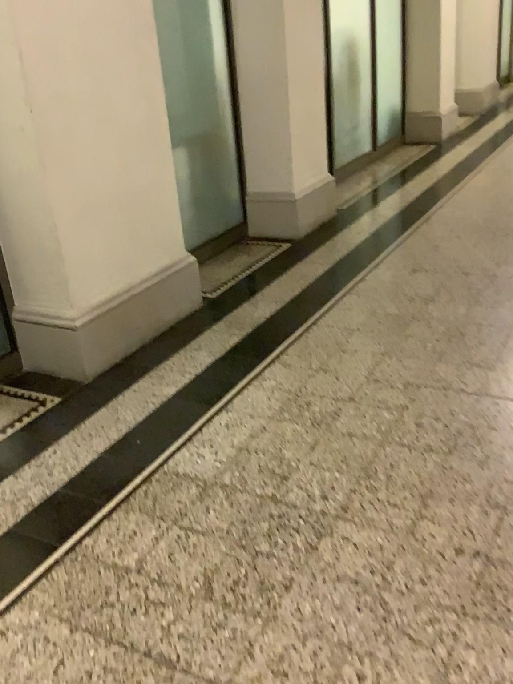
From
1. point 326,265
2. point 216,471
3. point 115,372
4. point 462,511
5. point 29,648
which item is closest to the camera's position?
point 29,648

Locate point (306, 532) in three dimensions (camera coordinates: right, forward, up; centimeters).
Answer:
(13, 191, -51)

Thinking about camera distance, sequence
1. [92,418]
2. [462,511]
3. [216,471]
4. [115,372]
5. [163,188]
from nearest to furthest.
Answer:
1. [462,511]
2. [216,471]
3. [92,418]
4. [115,372]
5. [163,188]

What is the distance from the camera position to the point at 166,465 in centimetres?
223

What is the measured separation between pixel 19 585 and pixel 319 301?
6.44 feet

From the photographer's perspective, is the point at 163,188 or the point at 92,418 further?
the point at 163,188

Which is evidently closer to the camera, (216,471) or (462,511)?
(462,511)

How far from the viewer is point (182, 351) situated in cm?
299

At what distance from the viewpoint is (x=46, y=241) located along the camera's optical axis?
8.90ft

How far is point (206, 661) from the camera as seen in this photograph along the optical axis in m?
1.55

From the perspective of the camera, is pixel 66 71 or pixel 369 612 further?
pixel 66 71

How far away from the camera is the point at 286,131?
4376mm

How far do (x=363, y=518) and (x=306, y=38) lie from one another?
339cm

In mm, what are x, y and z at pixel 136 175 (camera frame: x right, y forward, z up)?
(-523, 3060, 726)

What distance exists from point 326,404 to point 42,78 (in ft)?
5.09

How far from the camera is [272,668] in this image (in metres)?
1.52

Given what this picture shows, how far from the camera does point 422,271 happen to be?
11.8 ft

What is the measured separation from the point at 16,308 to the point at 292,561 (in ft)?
5.63

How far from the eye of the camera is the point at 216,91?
13.9 ft

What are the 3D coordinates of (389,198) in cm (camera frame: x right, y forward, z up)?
(92, 494, 100)

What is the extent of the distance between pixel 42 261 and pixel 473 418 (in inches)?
67.0

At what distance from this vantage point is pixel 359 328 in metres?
3.03

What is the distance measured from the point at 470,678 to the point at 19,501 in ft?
4.39
